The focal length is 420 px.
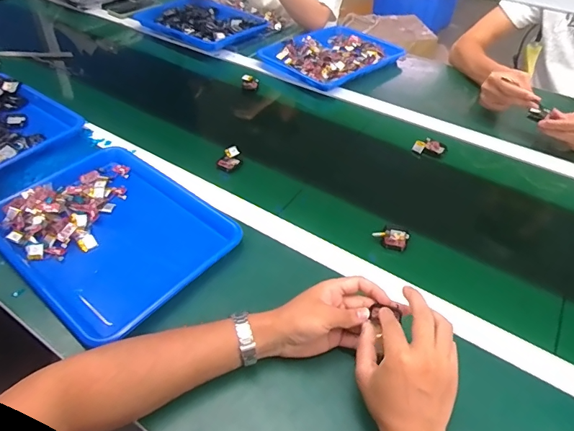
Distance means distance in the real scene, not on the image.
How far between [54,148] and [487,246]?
3.708 feet

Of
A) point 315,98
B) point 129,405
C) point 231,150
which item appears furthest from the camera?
point 315,98

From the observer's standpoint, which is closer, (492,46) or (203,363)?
(203,363)

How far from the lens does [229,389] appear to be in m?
0.460

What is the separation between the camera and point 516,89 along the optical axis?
79.3cm

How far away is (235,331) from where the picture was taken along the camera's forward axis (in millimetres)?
456

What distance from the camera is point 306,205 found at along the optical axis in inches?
26.64

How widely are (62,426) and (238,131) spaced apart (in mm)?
1221

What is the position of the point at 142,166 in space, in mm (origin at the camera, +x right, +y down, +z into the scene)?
(-244, -83, 706)

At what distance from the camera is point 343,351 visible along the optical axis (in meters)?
0.498

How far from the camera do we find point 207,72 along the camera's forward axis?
1.158 meters

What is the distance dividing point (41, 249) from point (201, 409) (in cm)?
32.5

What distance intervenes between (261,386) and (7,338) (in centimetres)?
56.3

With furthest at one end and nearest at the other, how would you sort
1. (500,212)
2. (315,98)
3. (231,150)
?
(500,212) > (315,98) > (231,150)

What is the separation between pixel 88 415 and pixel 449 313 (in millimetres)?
426

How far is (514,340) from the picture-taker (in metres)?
0.529

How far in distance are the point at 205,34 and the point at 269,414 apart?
2.970ft

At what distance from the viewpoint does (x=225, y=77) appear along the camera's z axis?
116.9cm

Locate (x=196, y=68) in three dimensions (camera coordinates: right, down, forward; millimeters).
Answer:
(-246, -397, 1134)

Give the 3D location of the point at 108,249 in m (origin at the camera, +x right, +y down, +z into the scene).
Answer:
(-0.256, 0.049, 0.600)

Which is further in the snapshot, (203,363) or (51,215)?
(51,215)

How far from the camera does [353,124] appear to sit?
0.960 metres
